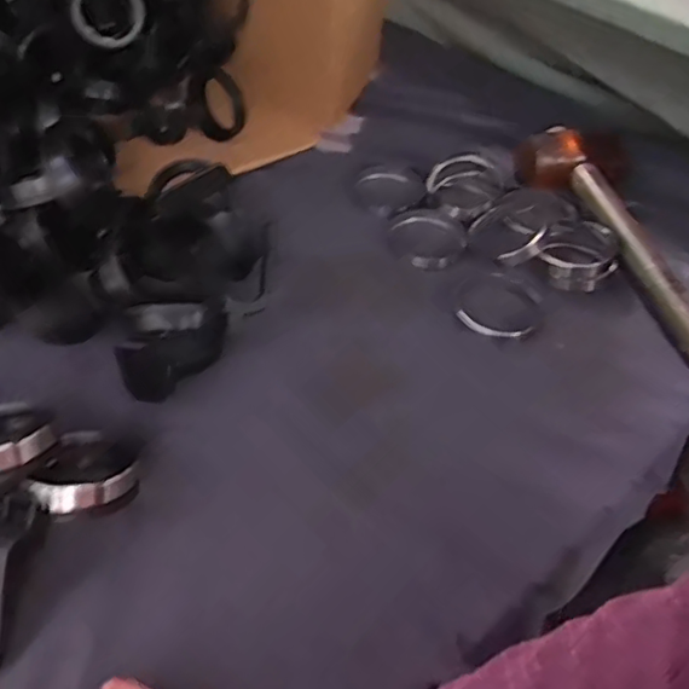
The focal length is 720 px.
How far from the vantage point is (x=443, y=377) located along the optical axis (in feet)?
1.739

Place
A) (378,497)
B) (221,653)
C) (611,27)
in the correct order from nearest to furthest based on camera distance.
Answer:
(221,653) → (378,497) → (611,27)

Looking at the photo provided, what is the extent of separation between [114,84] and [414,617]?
0.555m

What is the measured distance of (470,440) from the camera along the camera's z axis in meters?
0.500

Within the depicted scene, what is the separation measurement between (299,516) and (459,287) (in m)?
0.239

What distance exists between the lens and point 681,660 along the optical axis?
319 mm

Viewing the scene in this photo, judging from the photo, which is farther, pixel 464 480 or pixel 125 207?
pixel 125 207

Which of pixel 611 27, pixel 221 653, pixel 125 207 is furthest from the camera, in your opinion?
pixel 611 27

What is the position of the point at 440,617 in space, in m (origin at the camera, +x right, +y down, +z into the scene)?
(0.054, 0.150, 0.424)

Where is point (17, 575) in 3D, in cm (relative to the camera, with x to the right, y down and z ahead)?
(-17.7, 12.3, 41.0)

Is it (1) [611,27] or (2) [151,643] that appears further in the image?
(1) [611,27]

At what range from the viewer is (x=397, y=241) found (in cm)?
65.9

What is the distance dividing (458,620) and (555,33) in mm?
625

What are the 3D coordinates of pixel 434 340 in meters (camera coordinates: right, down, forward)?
(0.069, -0.005, 0.554)

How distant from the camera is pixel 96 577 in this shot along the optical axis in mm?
433

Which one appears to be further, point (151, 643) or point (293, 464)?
point (293, 464)

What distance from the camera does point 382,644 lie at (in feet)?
1.356

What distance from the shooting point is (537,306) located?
0.585 metres

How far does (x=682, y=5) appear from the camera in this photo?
647 mm

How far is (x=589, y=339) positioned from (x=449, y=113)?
1.145 feet

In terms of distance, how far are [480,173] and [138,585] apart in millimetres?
473

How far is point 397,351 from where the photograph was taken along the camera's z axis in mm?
546

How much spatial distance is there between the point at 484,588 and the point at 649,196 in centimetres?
45.1
